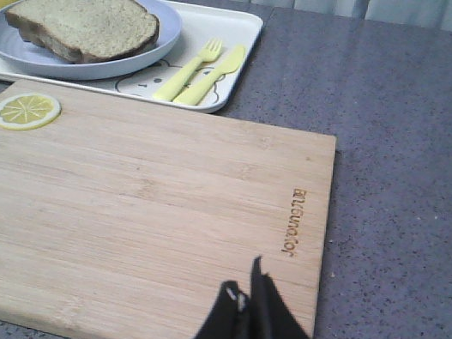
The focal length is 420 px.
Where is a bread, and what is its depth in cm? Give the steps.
Location: (81, 30)
Edges: (19, 31), (158, 31)
Size in the image = 158 − 19 = 139 px
Physical size ≈ 15.4 cm
Distance = focal length × physical size / size in the image = 420 × 15.4 / 139 = 46.5 cm
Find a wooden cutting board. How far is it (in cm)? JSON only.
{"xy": [114, 214], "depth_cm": 31.4}
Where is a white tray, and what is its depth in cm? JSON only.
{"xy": [238, 27], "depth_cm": 60.7}
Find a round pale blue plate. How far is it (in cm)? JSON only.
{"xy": [32, 59], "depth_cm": 49.2}
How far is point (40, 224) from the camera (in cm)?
30.4
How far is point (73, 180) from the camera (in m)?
0.339
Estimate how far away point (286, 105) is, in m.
0.468
